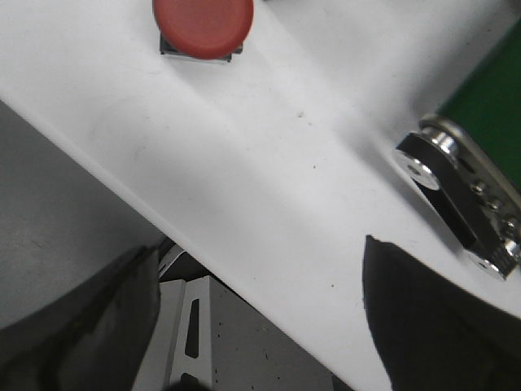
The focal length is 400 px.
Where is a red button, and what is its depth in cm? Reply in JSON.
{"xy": [205, 28], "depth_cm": 15.3}
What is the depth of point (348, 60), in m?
0.242
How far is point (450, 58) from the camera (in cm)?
25.3
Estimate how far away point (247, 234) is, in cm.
25.0
